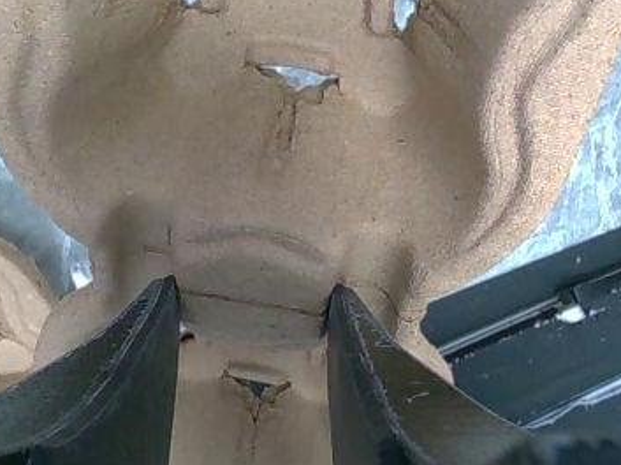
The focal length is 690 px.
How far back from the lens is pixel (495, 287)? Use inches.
16.7 inches from the camera.
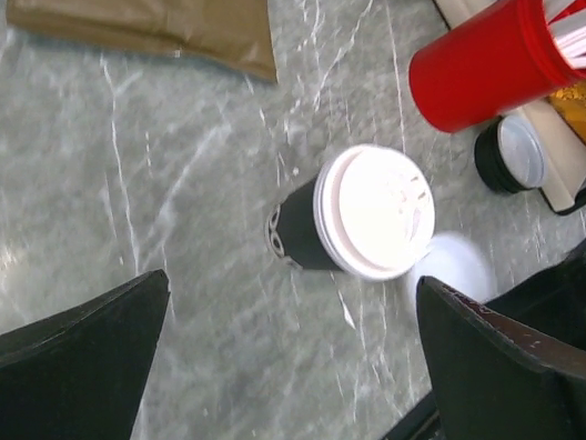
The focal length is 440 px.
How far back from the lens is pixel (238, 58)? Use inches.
14.2 inches from the camera.
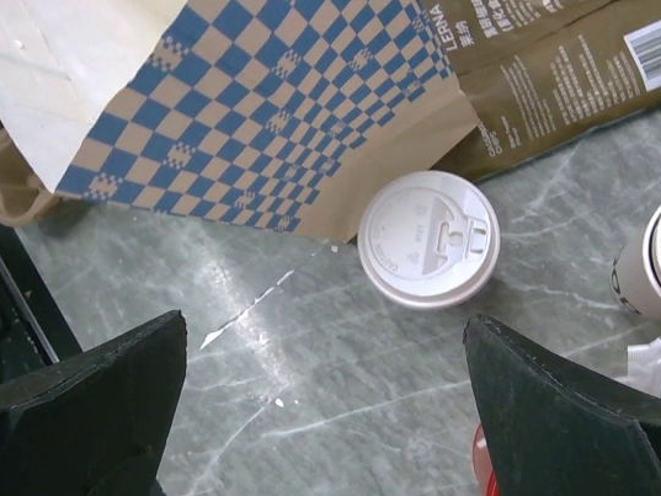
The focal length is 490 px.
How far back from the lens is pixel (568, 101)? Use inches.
15.1 inches from the camera.
